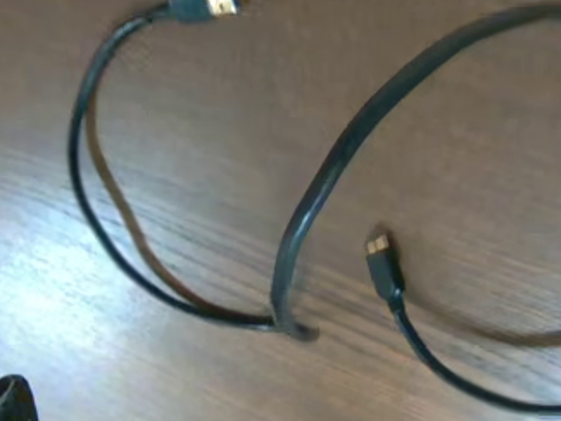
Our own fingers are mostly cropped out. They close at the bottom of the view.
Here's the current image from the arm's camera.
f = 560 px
Would the hand remain short of the small plug seen at [201, 6] following a 100 mm forward move along its axis? Write 1 for yes and 0 for no. Answer: 1
which direction should the robot hand go, and how much, to face the small plug seen at [201, 6] straight on
Report lengths in millimetres. Answer: 53 mm to the left; 51 mm up
